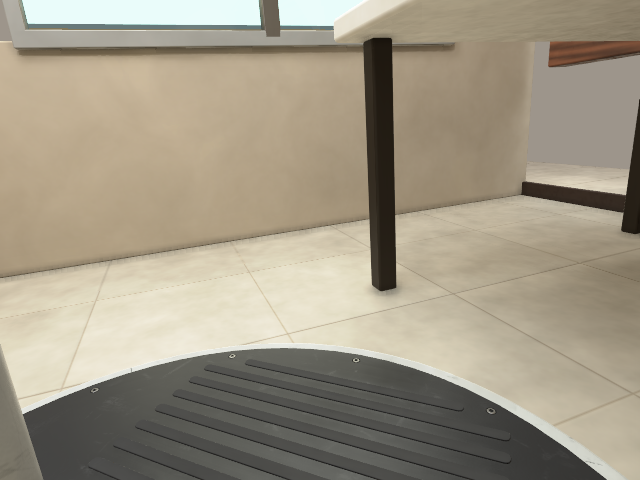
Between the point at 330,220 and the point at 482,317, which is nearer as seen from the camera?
the point at 482,317

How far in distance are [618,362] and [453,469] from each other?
749mm

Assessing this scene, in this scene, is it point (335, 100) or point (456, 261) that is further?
point (335, 100)

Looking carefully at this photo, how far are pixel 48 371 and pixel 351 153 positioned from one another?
149.5cm

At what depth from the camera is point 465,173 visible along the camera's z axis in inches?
88.94

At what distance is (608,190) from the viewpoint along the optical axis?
2397mm

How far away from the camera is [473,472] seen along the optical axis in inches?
10.97

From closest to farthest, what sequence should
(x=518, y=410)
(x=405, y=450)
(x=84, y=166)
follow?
(x=405, y=450), (x=518, y=410), (x=84, y=166)

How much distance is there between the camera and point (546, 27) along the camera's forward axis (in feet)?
3.532

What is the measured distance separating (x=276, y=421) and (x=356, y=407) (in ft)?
0.225

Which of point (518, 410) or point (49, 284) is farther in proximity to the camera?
point (49, 284)

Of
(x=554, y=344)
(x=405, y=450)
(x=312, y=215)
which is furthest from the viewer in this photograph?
(x=312, y=215)

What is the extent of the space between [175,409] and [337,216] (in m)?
1.721

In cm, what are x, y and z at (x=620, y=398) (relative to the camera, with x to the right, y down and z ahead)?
(53.1, 28.0, 72.6)

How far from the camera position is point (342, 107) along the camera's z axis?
75.74 inches

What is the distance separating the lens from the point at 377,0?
857mm

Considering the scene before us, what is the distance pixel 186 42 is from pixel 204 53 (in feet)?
0.267

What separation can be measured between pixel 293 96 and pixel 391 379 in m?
1.650

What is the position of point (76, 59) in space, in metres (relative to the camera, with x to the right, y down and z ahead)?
(-0.903, -0.669, 1.522)

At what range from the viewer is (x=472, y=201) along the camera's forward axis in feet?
7.618

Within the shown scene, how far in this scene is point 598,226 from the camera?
1726 millimetres

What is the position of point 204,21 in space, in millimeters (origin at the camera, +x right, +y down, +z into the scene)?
(-473, -896, 1683)

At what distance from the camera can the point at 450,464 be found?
0.286 metres
